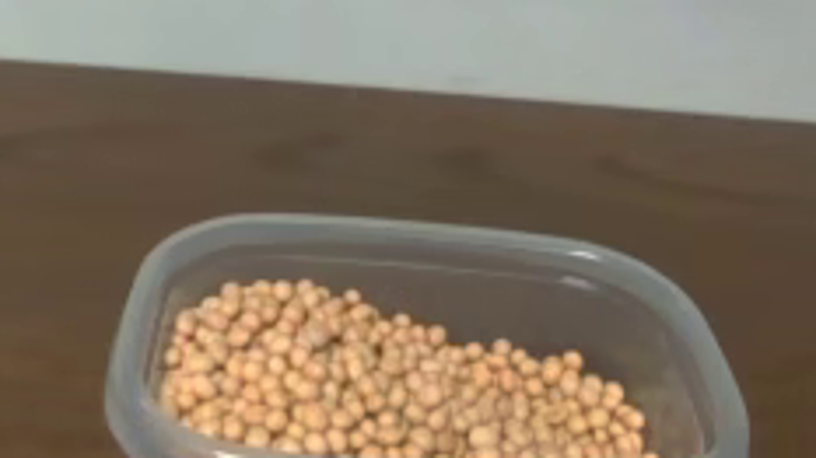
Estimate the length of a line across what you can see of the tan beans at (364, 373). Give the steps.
Real size ≈ 12.9 cm
Endpoints: (165, 354), (636, 399)
Size in pixels = sqrt((636 - 165)^2 + (399 - 354)^2) = 473 px
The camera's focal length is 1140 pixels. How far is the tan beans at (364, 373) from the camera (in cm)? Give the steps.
Distance = focal length * real size / size in pixels = 1140 * 12.9 / 473 = 31.1 cm
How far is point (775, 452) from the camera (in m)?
0.366
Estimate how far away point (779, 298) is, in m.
0.447
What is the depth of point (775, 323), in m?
0.430
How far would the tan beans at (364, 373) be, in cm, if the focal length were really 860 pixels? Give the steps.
Distance = focal length * real size / size in pixels = 860 * 12.9 / 473 = 23.5 cm
